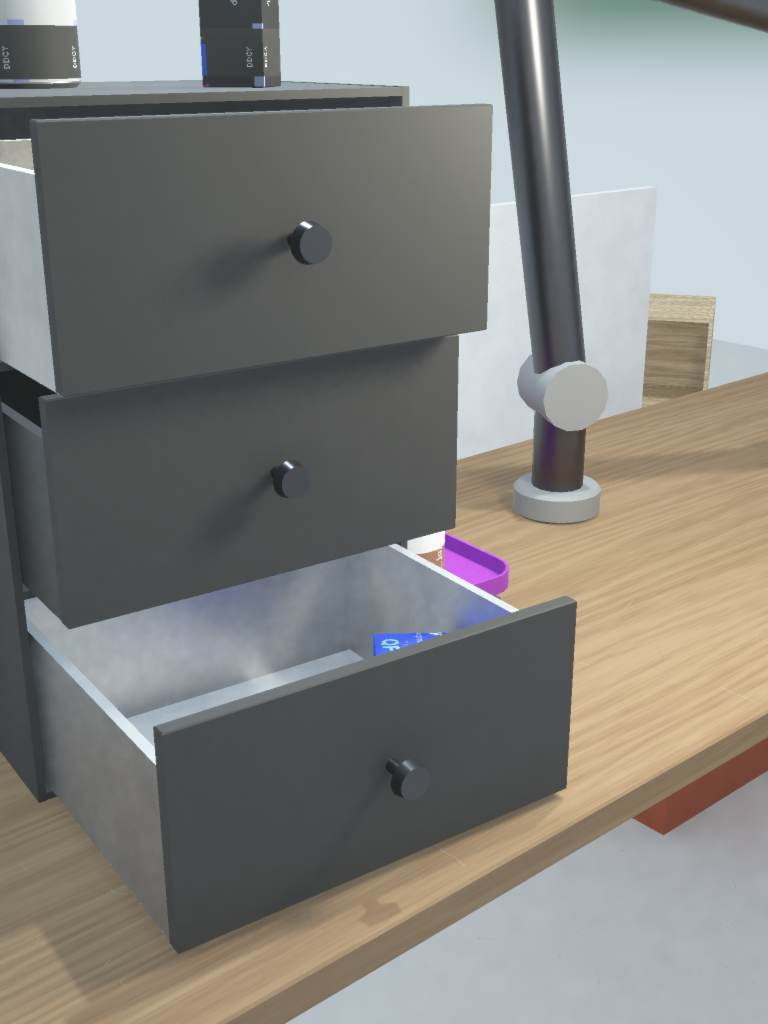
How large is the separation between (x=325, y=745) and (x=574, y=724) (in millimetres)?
329

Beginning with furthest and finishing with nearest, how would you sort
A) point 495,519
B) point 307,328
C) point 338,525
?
point 495,519 → point 338,525 → point 307,328

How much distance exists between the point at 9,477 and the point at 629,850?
1.67m

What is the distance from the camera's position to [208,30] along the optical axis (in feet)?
3.09

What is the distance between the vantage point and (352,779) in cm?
82.5

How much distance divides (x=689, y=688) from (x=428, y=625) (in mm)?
255

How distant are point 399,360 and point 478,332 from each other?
1.23 meters

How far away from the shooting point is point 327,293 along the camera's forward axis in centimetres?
83.6

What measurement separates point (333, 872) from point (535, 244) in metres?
0.81

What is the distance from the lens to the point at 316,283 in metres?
0.83

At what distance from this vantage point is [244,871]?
31.30 inches

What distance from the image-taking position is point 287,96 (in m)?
0.90

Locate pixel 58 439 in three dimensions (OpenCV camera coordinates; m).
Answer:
(-0.207, -0.046, 0.792)

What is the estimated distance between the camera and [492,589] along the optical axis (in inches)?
51.39

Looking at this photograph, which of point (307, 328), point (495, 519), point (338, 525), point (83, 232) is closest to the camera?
point (83, 232)

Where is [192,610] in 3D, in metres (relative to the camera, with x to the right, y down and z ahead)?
(-0.163, 0.084, 1.062)

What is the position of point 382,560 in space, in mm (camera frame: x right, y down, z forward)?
(-1, 43, 1094)

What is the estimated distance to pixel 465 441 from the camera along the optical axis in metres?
2.19

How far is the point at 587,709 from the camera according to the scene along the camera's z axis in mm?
1086

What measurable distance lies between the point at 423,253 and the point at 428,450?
165 millimetres

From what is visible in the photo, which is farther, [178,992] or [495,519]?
[495,519]

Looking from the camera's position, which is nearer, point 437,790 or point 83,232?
point 83,232
